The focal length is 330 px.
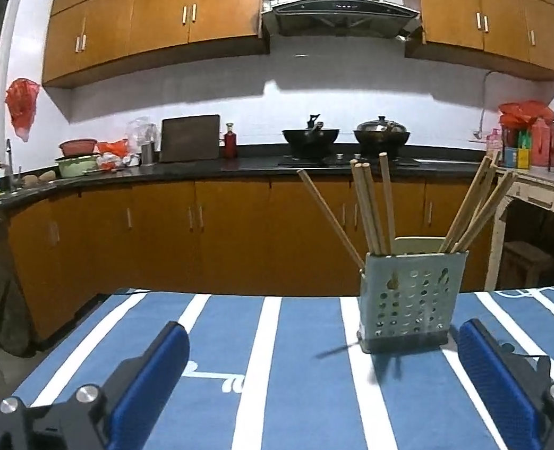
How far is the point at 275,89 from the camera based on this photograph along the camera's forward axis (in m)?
1.944

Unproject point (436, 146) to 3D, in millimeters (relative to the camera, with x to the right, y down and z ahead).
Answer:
(1025, -526, 1907)

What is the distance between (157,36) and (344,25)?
3.572 ft

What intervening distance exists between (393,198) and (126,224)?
1.401 m

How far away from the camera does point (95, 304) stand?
1.779 meters

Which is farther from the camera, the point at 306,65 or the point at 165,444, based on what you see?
the point at 306,65

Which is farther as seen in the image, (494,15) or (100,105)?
(100,105)

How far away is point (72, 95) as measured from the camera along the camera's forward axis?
2.079 m

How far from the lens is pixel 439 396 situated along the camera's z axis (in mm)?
297

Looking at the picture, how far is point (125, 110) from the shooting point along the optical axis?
2068 millimetres

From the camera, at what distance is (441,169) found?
1.447m

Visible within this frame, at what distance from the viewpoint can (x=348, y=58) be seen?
184.5cm

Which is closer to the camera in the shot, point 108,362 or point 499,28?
point 108,362

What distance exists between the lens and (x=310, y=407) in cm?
31.0

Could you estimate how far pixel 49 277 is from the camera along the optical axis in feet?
4.454

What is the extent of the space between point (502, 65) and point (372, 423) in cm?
224.6

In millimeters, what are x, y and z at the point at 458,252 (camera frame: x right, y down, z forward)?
(221, 33, 356)

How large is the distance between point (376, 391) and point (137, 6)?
218.9cm

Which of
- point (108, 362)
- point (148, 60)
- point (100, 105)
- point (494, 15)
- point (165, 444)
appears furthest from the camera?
point (100, 105)

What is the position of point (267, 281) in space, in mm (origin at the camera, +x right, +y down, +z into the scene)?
(-49, 288, 1667)

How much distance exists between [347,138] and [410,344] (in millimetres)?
1744

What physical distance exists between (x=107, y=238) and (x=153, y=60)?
3.699 ft

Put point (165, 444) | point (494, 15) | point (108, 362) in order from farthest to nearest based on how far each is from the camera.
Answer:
point (494, 15) → point (108, 362) → point (165, 444)
